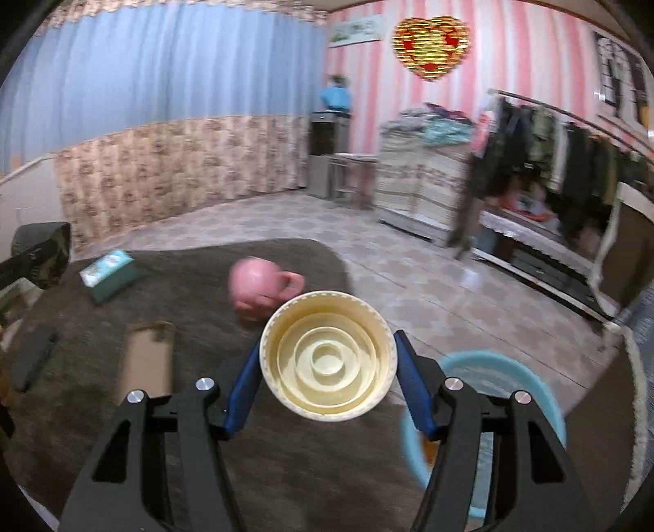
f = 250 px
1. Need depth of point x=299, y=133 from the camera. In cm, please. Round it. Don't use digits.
two hundred sixty-seven centimetres
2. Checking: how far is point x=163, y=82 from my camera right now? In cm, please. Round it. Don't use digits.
one hundred forty-one centimetres
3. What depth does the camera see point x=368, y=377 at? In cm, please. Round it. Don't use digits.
ten centimetres
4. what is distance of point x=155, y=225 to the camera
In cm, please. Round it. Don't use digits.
one hundred ninety-six centimetres
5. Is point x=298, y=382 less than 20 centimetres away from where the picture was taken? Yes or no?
yes
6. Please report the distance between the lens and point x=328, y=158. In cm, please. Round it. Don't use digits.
two hundred fifty-seven centimetres
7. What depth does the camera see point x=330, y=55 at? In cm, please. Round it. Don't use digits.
two hundred thirty-two centimetres
